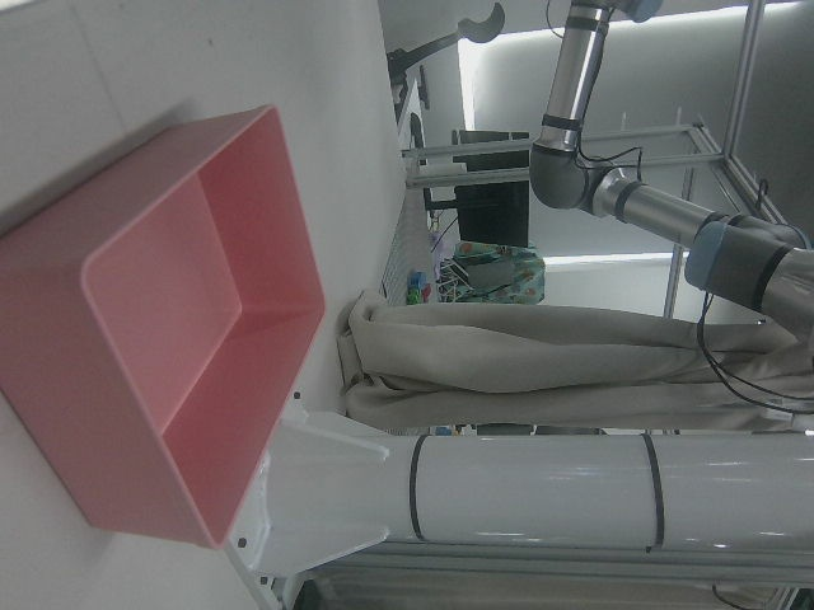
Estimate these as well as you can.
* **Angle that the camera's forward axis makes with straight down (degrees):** 79
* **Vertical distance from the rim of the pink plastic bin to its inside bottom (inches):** 3.9
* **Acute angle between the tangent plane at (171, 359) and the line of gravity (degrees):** 90
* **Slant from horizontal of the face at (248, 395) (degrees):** 87
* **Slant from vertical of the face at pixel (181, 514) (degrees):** 5
